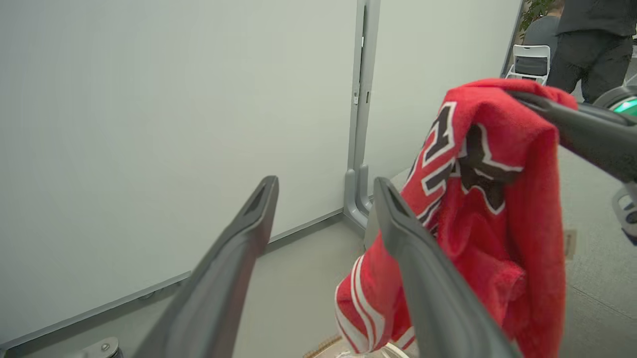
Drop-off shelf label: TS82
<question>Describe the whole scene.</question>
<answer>Dark gripper fingers reach in from the bottom of the view, and a red cloth garment with black and white markings hangs from another dark gripper on the right. Large white panels in a grey frame stand behind them on a grey floor. A person in dark clothes and a white chair are in the background at the top right.</answer>
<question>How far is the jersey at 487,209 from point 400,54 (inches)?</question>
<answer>The distance is about 32.5 inches.</answer>
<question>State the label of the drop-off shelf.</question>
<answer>TS82</answer>
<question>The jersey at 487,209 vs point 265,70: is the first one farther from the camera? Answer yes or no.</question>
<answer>No.</answer>
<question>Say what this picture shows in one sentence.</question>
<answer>A red garment with black and white markings hangs from a dark gripper in front of white panels, with another gripper's fingers in the foreground.</answer>
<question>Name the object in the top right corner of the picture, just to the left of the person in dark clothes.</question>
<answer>It is a white chair.</answer>
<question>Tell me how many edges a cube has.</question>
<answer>A cube has 12 edges.</answer>
